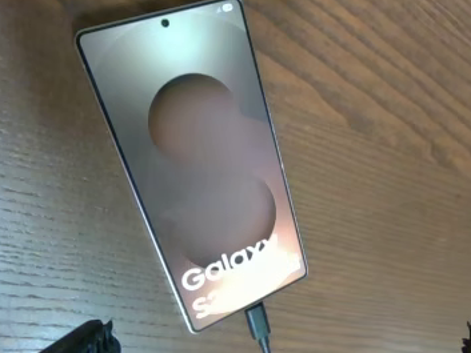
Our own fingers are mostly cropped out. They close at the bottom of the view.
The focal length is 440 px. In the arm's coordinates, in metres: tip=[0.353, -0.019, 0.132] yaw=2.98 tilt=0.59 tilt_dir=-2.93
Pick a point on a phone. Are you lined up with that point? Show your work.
Phone: at (170, 61)
Spot straight below the gripper: (138, 203)
Gap right in the image ≈ 0.017 m
Gap up in the image ≈ 0.065 m
Image right, in the arm's axes = (cos(yaw), sin(yaw)) = (cos(2.98), sin(2.98)) = (-0.987, 0.161)
Image up, in the arm's axes = (-sin(yaw), cos(yaw)) = (-0.161, -0.987)
Move = gap right × image right + gap up × image up = 0.017 × (-0.987, 0.161) + 0.065 × (-0.161, -0.987) = (-0.027, -0.061) m
New position = tip + move = (0.353, -0.019) + (-0.027, -0.061) = (0.326, -0.080) m
Distance to move = √((-0.027)² + (-0.061)²) = 0.067 m
Lined up (within 0.02 m)? 0.067 ≥ 0.02, so no
